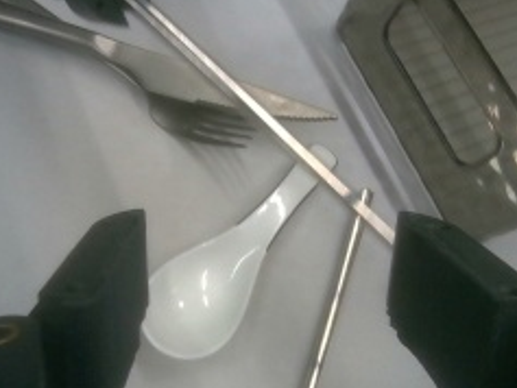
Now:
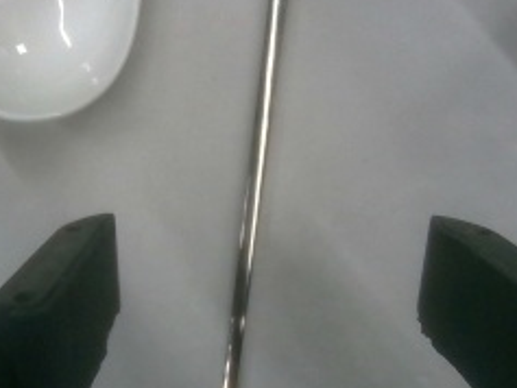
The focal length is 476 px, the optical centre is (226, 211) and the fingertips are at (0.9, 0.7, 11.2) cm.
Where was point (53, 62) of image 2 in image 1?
[198, 318]
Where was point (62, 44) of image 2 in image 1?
[204, 305]
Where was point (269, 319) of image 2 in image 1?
out of view
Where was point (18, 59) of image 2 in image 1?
[179, 312]
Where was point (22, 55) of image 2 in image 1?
[182, 309]
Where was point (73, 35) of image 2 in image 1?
[210, 301]
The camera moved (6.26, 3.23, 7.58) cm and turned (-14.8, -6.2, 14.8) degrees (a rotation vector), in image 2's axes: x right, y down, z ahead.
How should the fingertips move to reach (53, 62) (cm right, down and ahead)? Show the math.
Match in image 1: (198, 318)
Lens distortion: small
With the camera's turn undone = (198, 318) rotated by (14.8, 6.2, -14.8) degrees = (261, 191)
Shift in x = 261 − 53 = 208 px
Pixels from centre = 261 − 226 = 35 px
Depth = (focal length × move right − pixels from centre × move ahead) / shift = (476 × 6.26 − 35 × 7.58) / 208 = (2979.76 − 265.3) / 208 = 2714.46 / 208 = 13.1 cm
Right of the camera = (x − centre x) × depth / focal length = (53 − 226) × 13.1 / 476 = -4.8 cm
Down from the camera = (y − centre y) × depth / focal length = (62 − 211) × 13.1 / 476 = -4.1 cm
Offset = (right, down, depth) − fingertips = (-4.8, -4.1, 13.1) − (0.9, 0.7, 11.2) = (-5.7, -4.8, 1.9) cm
Between the fingers? no
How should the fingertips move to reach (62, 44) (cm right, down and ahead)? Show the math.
Match in image 1: (204, 305)
Lens distortion: small
With the camera's turn undone = (204, 305) rotated by (14.8, 6.2, -14.8) degrees = (264, 178)
Shift in x = 264 − 62 = 202 px
Pixels from centre = 264 − 226 = 38 px
Depth = (focal length × move right − pixels from centre × move ahead) / shift = (476 × 6.26 − 38 × 7.58) / 202 = (2979.76 − 288.04) / 202 = 2691.72 / 202 = 13.3 cm
Right of the camera = (x − centre x) × depth / focal length = (62 − 226) × 13.3 / 476 = -4.6 cm
Down from the camera = (y − centre y) × depth / focal length = (44 − 211) × 13.3 / 476 = -4.7 cm
Offset = (right, down, depth) − fingertips = (-4.6, -4.7, 13.3) − (0.9, 0.7, 11.2) = (-5.5, -5.4, 2.1) cm
Between the fingers? no
